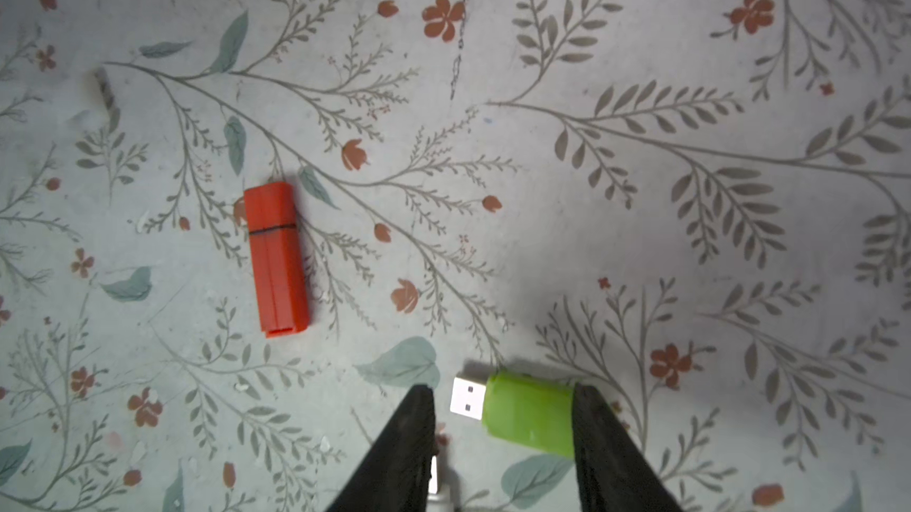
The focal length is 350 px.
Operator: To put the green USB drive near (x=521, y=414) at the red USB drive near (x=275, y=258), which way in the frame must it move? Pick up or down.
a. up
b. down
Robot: a
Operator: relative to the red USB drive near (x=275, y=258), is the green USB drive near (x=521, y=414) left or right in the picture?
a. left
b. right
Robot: b
